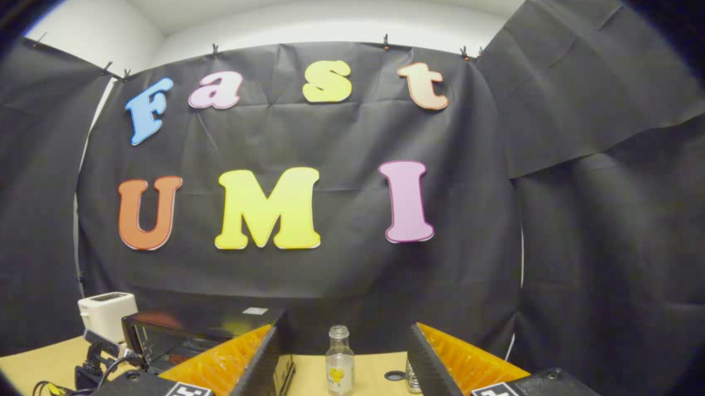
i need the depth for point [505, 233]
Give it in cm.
82.4

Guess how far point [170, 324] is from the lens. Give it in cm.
38.4

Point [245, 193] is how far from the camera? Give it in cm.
84.4

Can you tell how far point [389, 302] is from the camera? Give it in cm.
78.4

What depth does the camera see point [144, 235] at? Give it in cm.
74.4

